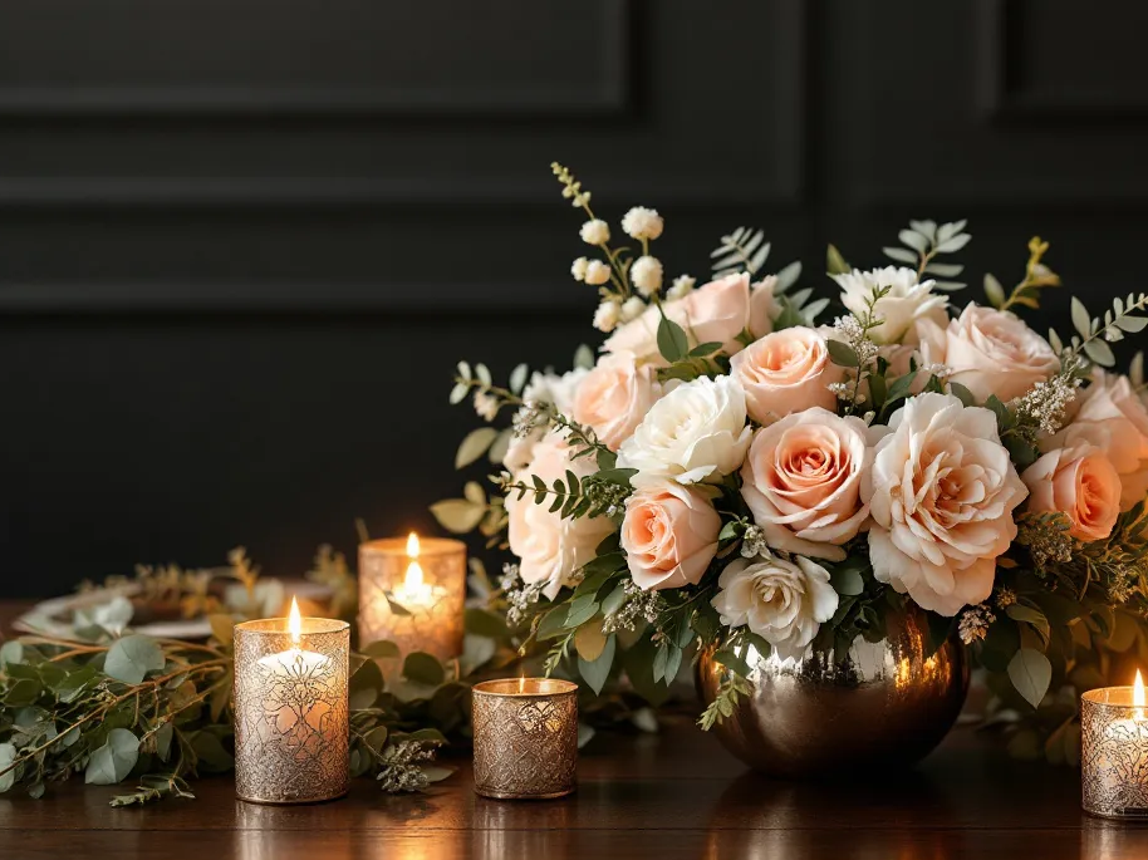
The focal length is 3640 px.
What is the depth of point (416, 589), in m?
2.343
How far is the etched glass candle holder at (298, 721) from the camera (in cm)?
213.5
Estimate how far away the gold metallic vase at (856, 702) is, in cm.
216.7
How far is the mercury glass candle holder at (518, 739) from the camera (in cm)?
214.8
